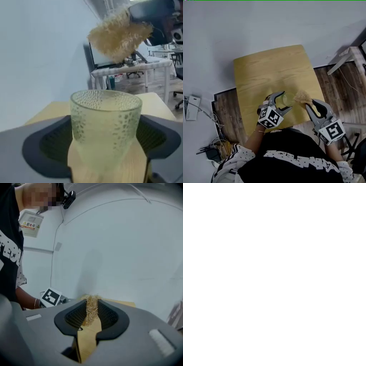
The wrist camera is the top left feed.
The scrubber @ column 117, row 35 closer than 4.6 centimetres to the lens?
no
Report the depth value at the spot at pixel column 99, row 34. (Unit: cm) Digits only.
9.1
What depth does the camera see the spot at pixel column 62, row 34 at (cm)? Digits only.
64.3
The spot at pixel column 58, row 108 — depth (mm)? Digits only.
452
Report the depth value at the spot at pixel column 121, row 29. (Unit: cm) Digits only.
8.3
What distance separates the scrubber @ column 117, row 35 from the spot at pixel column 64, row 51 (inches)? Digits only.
28.3
